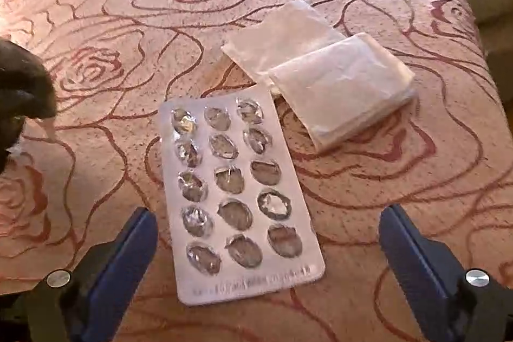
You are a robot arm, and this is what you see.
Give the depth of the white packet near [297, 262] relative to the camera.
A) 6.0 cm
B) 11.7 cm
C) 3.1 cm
B
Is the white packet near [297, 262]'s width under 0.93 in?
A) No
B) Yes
A
